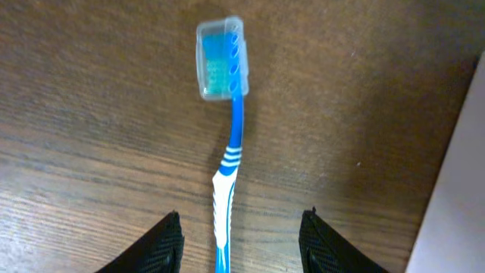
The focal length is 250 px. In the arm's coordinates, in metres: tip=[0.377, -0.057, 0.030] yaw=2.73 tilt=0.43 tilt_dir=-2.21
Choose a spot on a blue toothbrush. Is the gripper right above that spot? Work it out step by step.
Blue toothbrush: at (226, 189)
Spot straight below the gripper: (234, 197)
Offset right in the image: about -0.005 m
Offset up in the image: about 0.003 m
Image right, in the arm's axes = (cos(yaw), sin(yaw)) = (cos(2.73), sin(2.73)) = (-0.916, 0.400)
Image up, in the arm's axes = (-sin(yaw), cos(yaw)) = (-0.400, -0.916)
Move = offset right * image right + offset up * image up = -0.005 * (-0.916, 0.400) + 0.003 * (-0.400, -0.916) = (0.003, -0.005) m
New position = tip + move = (0.377, -0.057) + (0.003, -0.005) = (0.380, -0.062) m
Length of the move = sqrt(0.003^2 + (-0.005)^2) = 0.006 m
Lined up (within 0.02 m)? 0.006 < 0.02, so yes
